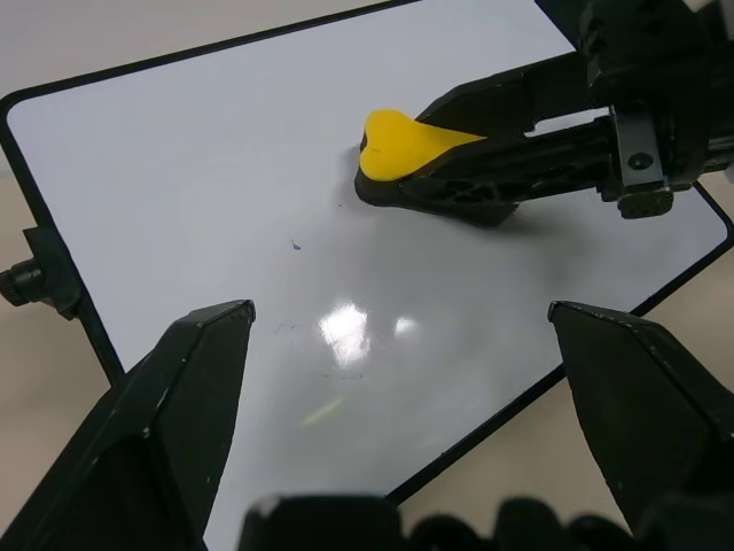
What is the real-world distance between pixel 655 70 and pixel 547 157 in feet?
0.119

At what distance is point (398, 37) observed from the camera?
0.228 meters

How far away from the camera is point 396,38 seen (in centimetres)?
22.7

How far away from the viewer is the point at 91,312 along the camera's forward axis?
0.477 feet

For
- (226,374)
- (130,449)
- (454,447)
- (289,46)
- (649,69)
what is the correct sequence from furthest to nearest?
(289,46)
(454,447)
(649,69)
(226,374)
(130,449)

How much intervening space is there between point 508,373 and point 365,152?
10.1 centimetres

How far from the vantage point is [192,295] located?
155 millimetres

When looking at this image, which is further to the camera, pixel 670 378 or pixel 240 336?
pixel 240 336

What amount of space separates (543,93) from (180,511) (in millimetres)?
176

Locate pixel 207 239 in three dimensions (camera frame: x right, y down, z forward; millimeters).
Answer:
(-57, -15, 164)

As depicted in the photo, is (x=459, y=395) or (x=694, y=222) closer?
(x=459, y=395)

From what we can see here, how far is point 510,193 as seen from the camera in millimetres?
157

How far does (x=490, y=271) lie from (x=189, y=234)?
0.388 feet

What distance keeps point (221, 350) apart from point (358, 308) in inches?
3.46

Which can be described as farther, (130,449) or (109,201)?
(109,201)

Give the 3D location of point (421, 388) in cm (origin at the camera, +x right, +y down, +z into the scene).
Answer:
(2.0, 3.8, 16.2)

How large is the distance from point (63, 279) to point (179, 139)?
0.067m

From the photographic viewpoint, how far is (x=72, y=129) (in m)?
0.166

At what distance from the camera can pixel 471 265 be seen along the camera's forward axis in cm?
18.7

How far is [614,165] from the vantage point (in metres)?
0.141

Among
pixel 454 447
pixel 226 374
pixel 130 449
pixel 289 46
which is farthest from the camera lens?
pixel 289 46

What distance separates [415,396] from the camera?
0.160 meters

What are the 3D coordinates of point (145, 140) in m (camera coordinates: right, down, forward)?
(-0.084, -0.054, 0.171)
